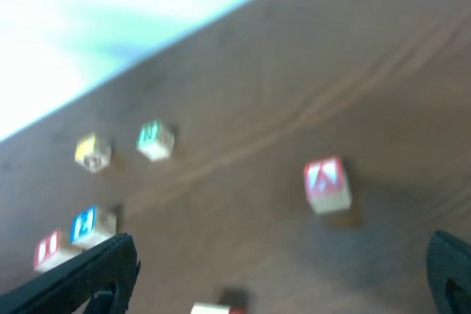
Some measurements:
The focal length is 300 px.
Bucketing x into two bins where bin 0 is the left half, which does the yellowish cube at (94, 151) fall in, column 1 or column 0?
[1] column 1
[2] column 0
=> 2
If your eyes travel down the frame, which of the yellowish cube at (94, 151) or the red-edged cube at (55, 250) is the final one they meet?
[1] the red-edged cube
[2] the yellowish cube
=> 1
